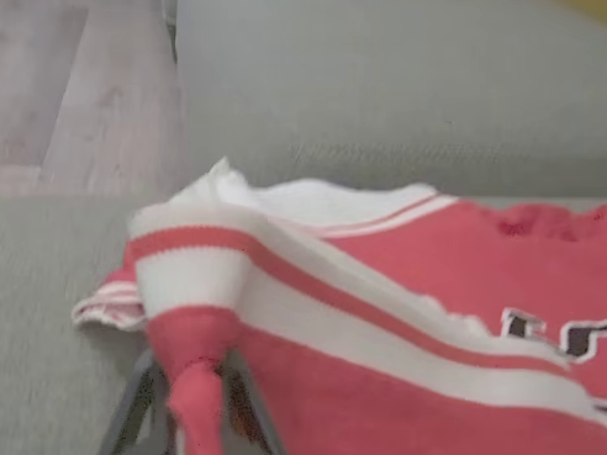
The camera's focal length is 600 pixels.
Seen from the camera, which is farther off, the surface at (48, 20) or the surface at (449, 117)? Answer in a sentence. I'd go with the surface at (48, 20).
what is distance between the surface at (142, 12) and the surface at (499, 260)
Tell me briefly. Close to 2.047 m.
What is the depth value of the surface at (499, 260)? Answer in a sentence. The camera is 0.272 m from the surface at (499, 260).
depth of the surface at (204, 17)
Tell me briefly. Roughly 0.924 m from the viewpoint.
